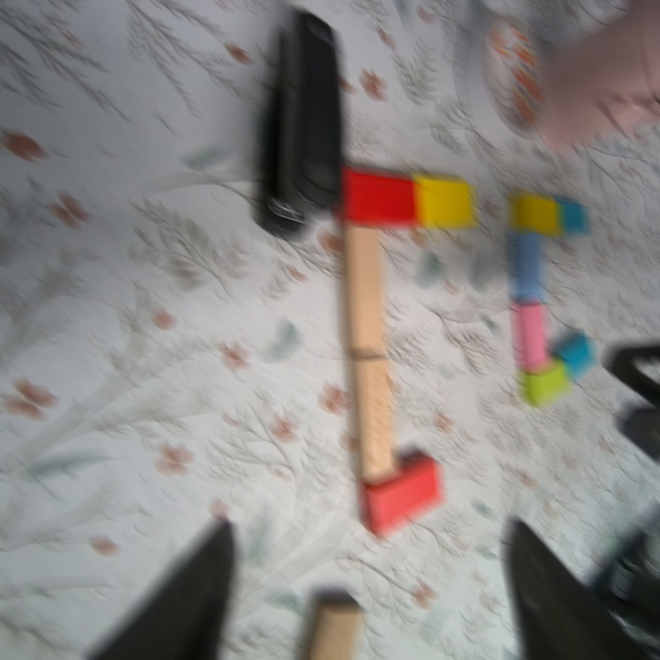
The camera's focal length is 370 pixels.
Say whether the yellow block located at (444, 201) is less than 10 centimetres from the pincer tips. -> no
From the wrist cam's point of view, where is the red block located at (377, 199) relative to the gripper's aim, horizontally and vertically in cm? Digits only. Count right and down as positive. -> (+0.6, -5.0)
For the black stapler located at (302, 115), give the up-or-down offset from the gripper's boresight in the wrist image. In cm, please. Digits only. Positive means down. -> -9.4
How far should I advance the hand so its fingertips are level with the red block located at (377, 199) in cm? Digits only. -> 18.3
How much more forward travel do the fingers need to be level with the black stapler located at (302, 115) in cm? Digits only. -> 13.6
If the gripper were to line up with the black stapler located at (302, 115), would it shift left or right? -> left
